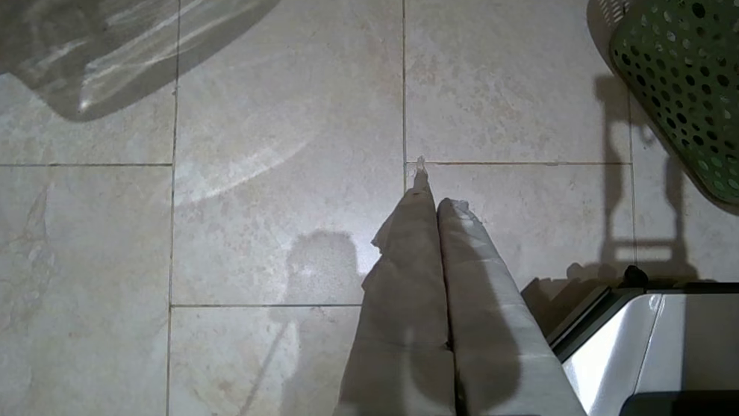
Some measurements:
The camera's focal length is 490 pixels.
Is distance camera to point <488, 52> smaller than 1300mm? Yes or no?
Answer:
Yes.
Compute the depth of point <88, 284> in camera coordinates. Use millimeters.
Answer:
690
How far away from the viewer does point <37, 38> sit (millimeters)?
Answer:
737
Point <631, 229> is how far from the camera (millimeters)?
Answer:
674
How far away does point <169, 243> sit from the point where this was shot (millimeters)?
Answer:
693
